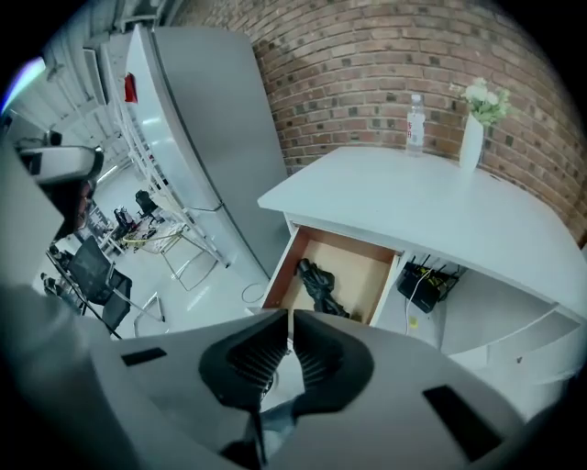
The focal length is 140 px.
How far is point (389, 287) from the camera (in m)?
0.26
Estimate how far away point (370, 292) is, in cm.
35.2
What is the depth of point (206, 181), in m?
0.46
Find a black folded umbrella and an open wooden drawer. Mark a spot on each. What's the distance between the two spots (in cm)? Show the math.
Black folded umbrella: at (321, 286), depth ≈ 36.7 cm
Open wooden drawer: at (362, 271), depth ≈ 38.3 cm
Offset in the image plane ≈ 13.4 cm
Depth offset = 38.3 − 36.7 = 1.6 cm
Distance = √(offset in the image plane² + depth offset²) = √(13.4² + 1.6²) = 13.5 cm
